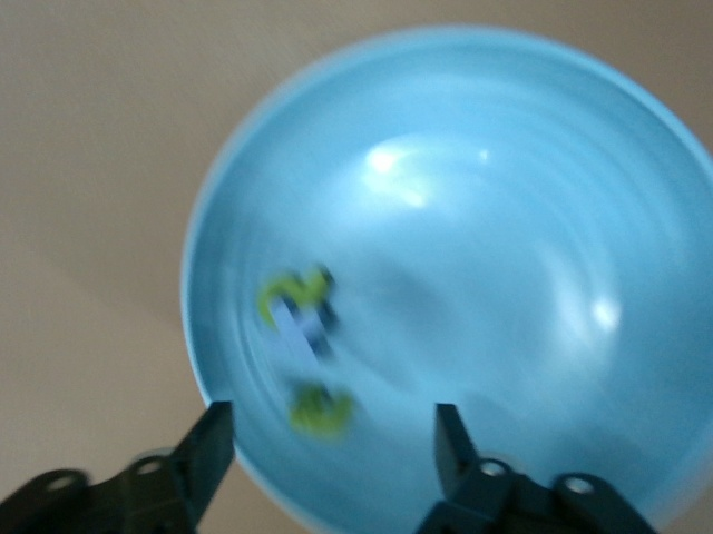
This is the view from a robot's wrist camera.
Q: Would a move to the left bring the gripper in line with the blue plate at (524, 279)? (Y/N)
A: N
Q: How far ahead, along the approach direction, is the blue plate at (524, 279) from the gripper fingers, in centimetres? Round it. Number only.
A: 1
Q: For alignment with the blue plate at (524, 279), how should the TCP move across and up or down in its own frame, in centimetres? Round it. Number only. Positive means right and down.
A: [7, -6]
